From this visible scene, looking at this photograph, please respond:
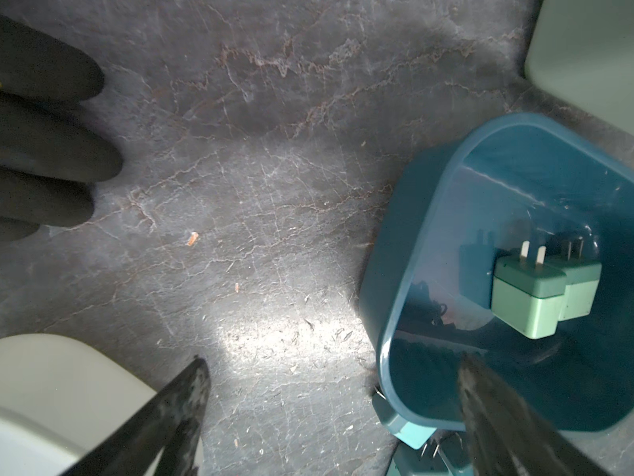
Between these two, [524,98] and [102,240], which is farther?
[524,98]

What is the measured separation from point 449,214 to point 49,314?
25.8cm

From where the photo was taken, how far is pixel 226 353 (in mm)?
184

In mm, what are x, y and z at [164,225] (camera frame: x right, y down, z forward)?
(-88, -7, 158)

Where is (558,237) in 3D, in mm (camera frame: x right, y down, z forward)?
(212, -1, 222)

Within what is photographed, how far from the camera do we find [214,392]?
18.8 centimetres

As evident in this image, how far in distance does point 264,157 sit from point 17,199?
0.11m

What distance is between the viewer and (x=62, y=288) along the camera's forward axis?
0.15m

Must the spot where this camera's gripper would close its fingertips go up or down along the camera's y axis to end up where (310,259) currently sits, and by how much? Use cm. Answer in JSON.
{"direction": "up", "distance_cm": 3.5}

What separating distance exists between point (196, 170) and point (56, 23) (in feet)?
0.27

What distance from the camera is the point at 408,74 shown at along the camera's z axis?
6.60 inches

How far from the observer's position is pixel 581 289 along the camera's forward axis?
8.14 inches

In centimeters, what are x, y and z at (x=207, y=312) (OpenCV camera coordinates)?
(-6.9, 4.4, 17.5)

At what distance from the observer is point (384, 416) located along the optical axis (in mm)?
198

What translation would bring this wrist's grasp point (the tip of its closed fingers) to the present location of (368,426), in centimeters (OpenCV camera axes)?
(3.9, 9.9, 12.8)

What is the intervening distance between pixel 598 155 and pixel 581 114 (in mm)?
110

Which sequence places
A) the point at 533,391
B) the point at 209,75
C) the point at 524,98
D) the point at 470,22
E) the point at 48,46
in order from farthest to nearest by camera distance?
the point at 533,391 > the point at 524,98 > the point at 470,22 > the point at 209,75 > the point at 48,46

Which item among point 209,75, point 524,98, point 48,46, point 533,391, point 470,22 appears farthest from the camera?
point 533,391

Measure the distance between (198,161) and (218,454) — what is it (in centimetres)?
19.3

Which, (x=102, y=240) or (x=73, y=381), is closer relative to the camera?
(x=73, y=381)

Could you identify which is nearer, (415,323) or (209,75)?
(209,75)

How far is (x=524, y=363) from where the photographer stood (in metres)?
0.24

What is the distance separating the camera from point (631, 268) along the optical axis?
21.2 cm

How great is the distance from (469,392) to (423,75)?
6.73 inches

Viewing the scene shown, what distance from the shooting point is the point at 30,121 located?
0.12m

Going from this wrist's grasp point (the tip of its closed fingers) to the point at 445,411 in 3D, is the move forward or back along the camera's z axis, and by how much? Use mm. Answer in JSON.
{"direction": "forward", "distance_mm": 60}

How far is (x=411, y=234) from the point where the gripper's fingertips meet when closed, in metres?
0.07
